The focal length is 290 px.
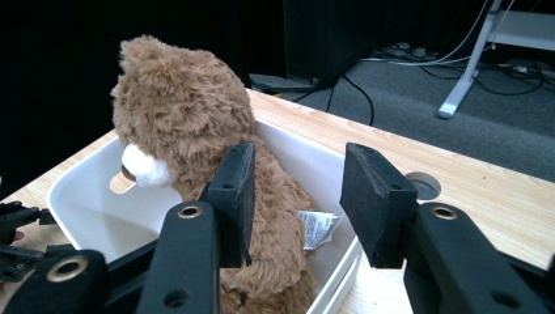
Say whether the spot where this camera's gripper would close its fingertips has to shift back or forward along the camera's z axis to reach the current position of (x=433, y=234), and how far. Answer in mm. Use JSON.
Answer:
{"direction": "back", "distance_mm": 50}

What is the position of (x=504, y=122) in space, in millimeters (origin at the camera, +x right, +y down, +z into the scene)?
(1051, -159, 1302)

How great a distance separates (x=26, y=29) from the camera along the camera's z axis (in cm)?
98.9

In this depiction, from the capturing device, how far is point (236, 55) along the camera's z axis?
1506mm

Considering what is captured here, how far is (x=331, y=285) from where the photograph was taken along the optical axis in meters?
0.174

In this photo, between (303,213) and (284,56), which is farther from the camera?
(284,56)

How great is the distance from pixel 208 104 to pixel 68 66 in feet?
4.011

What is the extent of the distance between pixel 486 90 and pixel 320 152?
1656mm

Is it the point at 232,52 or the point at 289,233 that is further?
the point at 232,52

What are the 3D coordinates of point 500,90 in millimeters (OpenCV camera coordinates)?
(1162, -342, 1465)

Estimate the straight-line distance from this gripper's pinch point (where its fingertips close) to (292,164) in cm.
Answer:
17.5

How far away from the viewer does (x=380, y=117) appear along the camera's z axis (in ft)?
4.700

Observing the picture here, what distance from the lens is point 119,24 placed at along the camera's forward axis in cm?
113.9

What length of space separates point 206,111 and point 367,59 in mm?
1852

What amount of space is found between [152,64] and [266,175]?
0.368ft

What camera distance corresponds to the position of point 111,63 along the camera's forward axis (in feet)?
3.934

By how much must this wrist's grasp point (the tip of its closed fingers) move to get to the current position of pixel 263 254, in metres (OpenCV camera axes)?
(-0.018, 0.060, 0.080)

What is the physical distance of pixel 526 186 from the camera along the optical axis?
0.361 m

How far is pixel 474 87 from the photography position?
1.513 meters

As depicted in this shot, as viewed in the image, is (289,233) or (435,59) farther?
(435,59)

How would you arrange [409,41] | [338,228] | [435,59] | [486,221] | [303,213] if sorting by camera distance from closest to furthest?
1. [303,213]
2. [338,228]
3. [486,221]
4. [435,59]
5. [409,41]

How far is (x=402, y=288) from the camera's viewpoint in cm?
29.5

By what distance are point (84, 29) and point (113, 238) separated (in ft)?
3.636

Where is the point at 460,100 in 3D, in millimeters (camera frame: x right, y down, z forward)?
(911, -282, 1405)

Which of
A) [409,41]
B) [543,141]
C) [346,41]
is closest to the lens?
[543,141]

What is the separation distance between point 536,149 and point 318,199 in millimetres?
1356

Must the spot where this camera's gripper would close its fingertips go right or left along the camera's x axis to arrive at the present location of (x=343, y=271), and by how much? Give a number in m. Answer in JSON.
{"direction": "right", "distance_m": 0.036}
